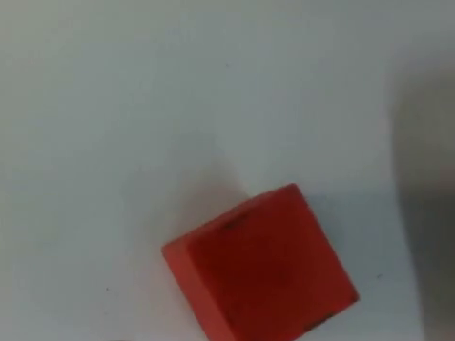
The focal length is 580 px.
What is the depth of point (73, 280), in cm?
24.4
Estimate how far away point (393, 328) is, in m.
0.265
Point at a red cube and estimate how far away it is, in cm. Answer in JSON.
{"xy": [260, 276], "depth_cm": 20.6}
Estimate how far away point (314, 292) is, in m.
0.208
